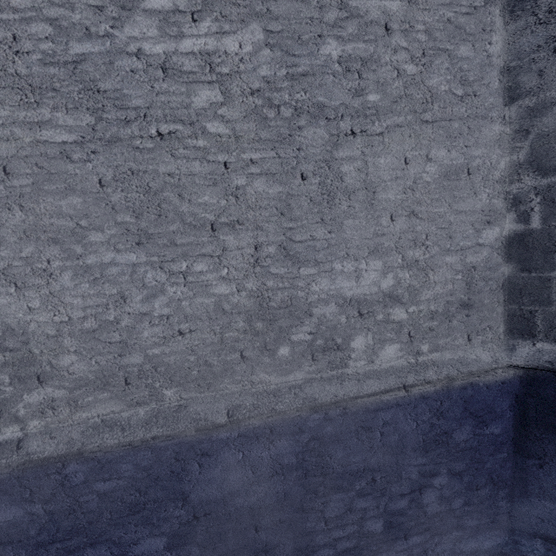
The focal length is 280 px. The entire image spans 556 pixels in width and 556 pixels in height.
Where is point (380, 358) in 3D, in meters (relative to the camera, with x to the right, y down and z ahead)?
(0.98, 0.77, 2.68)

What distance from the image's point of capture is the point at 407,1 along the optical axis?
2.41 meters

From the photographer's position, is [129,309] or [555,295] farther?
[555,295]

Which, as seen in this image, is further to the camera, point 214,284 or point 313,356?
point 313,356

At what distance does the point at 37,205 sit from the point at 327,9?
2.81 metres

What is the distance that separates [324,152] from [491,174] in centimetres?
168

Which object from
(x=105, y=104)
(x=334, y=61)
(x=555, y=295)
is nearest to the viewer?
(x=105, y=104)

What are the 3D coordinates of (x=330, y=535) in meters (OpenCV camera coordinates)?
(0.50, 2.44, 2.63)

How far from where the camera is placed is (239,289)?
2.41 metres

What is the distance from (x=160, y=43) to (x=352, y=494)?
419 centimetres

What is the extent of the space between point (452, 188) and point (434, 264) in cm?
74

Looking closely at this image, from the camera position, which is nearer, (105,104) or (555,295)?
(105,104)

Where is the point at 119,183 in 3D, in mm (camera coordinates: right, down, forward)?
(-1252, -744, 2195)

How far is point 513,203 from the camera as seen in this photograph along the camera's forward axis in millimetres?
2713

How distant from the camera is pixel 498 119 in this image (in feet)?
8.66

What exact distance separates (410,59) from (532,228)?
6.35 feet

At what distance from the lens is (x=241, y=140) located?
2.30 metres

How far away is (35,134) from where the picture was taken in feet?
6.82

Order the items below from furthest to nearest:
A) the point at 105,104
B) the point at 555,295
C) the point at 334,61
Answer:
the point at 555,295 → the point at 334,61 → the point at 105,104

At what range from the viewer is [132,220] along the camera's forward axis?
223 cm

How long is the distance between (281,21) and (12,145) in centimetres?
230

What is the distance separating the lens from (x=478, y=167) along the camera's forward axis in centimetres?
265

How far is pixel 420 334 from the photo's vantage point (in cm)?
272
